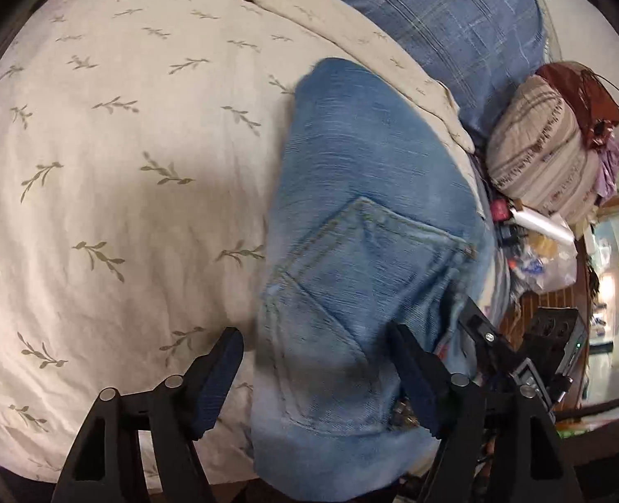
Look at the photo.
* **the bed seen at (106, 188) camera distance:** 7.8 cm
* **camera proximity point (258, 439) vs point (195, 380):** Point (195, 380)
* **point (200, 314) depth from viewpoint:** 9.9 cm
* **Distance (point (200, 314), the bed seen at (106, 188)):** 6.8 cm
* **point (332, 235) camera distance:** 10.3 cm
